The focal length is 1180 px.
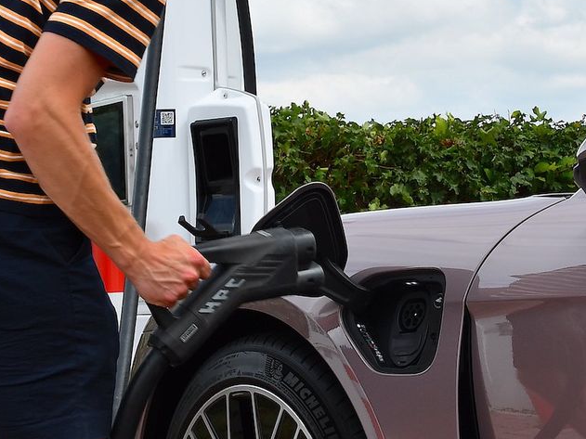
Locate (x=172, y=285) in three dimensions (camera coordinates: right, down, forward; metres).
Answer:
(-0.22, 0.12, 2.20)

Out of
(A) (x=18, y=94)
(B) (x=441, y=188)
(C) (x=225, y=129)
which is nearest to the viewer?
(A) (x=18, y=94)

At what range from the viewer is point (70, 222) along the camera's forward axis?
2.27 m

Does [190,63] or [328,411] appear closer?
[328,411]

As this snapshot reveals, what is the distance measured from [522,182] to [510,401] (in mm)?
5809

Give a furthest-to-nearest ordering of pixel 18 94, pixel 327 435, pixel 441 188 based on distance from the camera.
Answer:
1. pixel 441 188
2. pixel 327 435
3. pixel 18 94

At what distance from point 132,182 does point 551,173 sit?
4175 mm

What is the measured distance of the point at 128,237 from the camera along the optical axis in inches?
85.4

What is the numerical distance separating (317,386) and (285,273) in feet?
1.46

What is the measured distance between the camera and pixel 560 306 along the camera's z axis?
7.35 ft

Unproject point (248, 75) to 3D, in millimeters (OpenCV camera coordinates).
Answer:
(-184, -598, 4913)

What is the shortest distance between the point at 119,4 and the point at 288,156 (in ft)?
16.9

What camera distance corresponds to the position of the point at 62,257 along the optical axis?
2.26m

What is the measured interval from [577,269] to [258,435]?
3.07 ft

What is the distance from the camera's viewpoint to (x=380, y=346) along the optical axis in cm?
262

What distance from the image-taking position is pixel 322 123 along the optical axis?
7.41m

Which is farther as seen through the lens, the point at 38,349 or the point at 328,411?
the point at 328,411

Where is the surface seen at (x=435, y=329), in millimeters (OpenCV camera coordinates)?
(303, 236, 2504)

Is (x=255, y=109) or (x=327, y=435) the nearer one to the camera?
(x=327, y=435)

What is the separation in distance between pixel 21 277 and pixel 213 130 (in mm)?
2489

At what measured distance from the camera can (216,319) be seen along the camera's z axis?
229 centimetres

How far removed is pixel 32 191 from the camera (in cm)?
222

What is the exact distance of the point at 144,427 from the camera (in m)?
3.12
